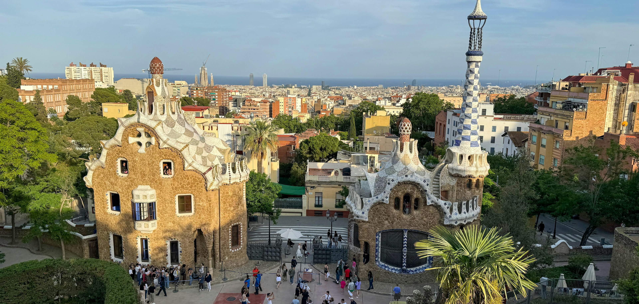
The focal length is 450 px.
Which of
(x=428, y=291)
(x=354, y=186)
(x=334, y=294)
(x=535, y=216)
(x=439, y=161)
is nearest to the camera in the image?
(x=428, y=291)

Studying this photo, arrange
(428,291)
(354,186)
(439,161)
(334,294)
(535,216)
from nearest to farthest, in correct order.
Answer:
(428,291), (334,294), (354,186), (535,216), (439,161)

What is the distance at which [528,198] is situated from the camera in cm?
3622

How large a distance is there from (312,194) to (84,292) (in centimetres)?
2292

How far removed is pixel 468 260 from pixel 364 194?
11.9 metres

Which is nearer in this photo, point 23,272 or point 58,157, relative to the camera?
point 23,272

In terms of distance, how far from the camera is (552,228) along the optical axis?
4153 cm

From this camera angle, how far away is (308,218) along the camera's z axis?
44.3 metres

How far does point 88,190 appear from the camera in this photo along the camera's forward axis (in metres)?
38.7

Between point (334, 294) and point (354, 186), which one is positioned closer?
point (334, 294)

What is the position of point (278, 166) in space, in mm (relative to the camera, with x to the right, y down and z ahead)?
(-4998, 1737, 55688)

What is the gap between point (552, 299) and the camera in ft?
75.2

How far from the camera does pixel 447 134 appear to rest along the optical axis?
76250 millimetres

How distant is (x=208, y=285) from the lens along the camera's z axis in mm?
27344

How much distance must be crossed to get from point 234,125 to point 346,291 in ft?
117

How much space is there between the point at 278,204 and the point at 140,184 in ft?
60.1

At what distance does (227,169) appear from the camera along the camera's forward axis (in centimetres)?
3011

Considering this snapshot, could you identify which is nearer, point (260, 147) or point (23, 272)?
point (23, 272)

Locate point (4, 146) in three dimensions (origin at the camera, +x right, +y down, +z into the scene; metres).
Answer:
(-23.22, -0.39, 33.38)

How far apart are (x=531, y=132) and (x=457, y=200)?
33.9 meters

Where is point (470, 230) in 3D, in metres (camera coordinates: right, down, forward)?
(6.39, 3.32, 19.23)

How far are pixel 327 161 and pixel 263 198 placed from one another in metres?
25.0

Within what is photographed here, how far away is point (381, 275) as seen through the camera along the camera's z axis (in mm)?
28250
